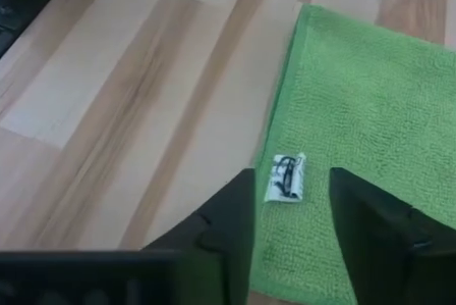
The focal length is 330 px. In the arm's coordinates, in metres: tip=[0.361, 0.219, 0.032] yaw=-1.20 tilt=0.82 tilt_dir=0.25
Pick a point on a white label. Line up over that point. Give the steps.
White label: at (286, 180)
Going straight down, the gripper lands at: (267, 209)
Gap right in the picture ≈ 0.009 m
Gap up in the picture ≈ 0.014 m
Picture right, in the arm's axes = (cos(yaw), sin(yaw)) = (cos(-1.20), sin(-1.20)) = (0.362, -0.932)
Picture up, in the arm's axes = (-sin(yaw), cos(yaw)) = (0.932, 0.362)
Move = gap right × picture right + gap up × picture up = 0.009 × (0.362, -0.932) + 0.014 × (0.932, 0.362) = (0.016, -0.003) m
New position = tip + move = (0.361, 0.219) + (0.016, -0.003) = (0.377, 0.216) m
Distance to move = √(0.016² + (-0.003)²) = 0.016 m
Already lined up (within 0.02 m)? 0.016 < 0.02, so yes
